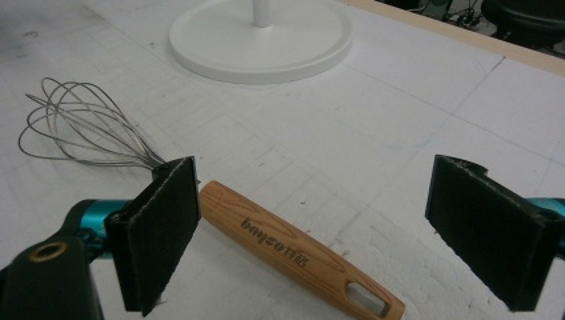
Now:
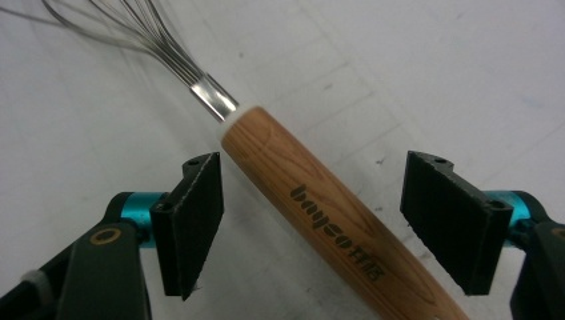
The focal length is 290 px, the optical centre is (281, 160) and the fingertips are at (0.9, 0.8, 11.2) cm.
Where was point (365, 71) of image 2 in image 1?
[284, 150]
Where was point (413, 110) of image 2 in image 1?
[319, 167]
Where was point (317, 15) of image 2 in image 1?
[248, 125]
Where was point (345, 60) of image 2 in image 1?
[270, 147]
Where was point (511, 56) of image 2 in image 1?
[374, 124]
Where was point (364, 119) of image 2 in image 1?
[288, 179]
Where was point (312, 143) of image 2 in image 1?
[257, 199]
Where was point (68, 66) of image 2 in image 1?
[82, 186]
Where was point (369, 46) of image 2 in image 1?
[284, 136]
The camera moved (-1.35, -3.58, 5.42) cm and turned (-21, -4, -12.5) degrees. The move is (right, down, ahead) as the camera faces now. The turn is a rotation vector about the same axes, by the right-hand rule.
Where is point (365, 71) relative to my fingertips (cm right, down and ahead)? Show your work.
Match in image 1: (284, 150)
Lens distortion: small
Corrected for the turn = (284, 150) rotated by (21, 4, 12.5) degrees = (320, 41)
Parallax in x = 320 − 365 = -45 px
Pixels from centre = 320 − 281 = 39 px
Depth = (focal length × move right − pixels from centre × move ahead) / parallax = (290 × (-1.35) − 39 × 5.42) / (-45) = (-391.5 − 211.38) / (-45) = -602.88 / (-45) = 13.4 cm
Right of the camera = (x − centre x) × depth / focal length = (365 − 281) × 13.4 / 290 = 3.9 cm
Down from the camera = (y − centre y) × depth / focal length = (71 − 160) × 13.4 / 290 = -4.1 cm
From the fingertips = (right, down, depth) − fingertips = (3.9, -4.1, 13.4) − (0.9, 0.8, 11.2) = (3.0, -4.9, 2.2) cm
Between the fingers? no
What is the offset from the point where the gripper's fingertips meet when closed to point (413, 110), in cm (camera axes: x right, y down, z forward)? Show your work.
Match in image 1: (319, 167)
Lens distortion: small
Corrected for the turn = (319, 167) rotated by (21, 4, 12.5) degrees = (352, 68)
Parallax in x = 352 − 413 = -61 px
Pixels from centre = 352 − 281 = 71 px
Depth = (focal length × move right − pixels from centre × move ahead) / parallax = (290 × (-1.35) − 71 × 5.42) / (-61) = (-391.5 − 384.82) / (-61) = -776.32 / (-61) = 12.7 cm
Right of the camera = (x − centre x) × depth / focal length = (413 − 281) × 12.7 / 290 = 5.8 cm
Down from the camera = (y − centre y) × depth / focal length = (110 − 160) × 12.7 / 290 = -2.2 cm
From the fingertips = (right, down, depth) − fingertips = (5.8, -2.2, 12.7) − (0.9, 0.8, 11.2) = (4.9, -3.0, 1.5) cm
Between the fingers? no
